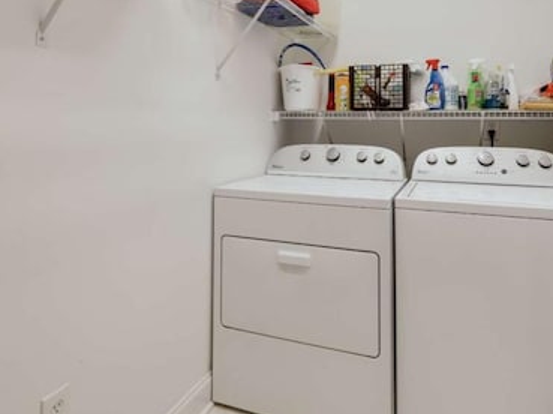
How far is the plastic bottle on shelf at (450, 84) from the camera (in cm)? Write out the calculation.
Edge pixels: (447, 64), (453, 110)
Actual size: about 23.7 cm
Apparent size = sqrt((453 - 447)^2 + (110 - 64)^2) = 46 px
Focal length: about 410 px
Depth = focal length * actual size / apparent size = 410 * 23.7 / 46 = 211.2 cm
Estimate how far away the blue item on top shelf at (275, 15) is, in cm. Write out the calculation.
Edge pixels: (238, 11), (303, 12)
Actual size: about 30.7 cm
Apparent size = sqrt((303 - 238)^2 + (12 - 11)^2) = 65 px
Depth = focal length * actual size / apparent size = 410 * 30.7 / 65 = 193.6 cm
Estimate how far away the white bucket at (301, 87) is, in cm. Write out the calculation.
Edge pixels: (300, 63), (300, 111)
Actual size: about 26.1 cm
Apparent size = 111 - 63 = 48 px
Depth = focal length * actual size / apparent size = 410 * 26.1 / 48 = 222.9 cm
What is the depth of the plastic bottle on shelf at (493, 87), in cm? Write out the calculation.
Edge pixels: (497, 65), (493, 109)
Actual size: about 21.6 cm
Apparent size = sqrt((497 - 493)^2 + (109 - 65)^2) = 44 px
Depth = focal length * actual size / apparent size = 410 * 21.6 / 44 = 201.3 cm
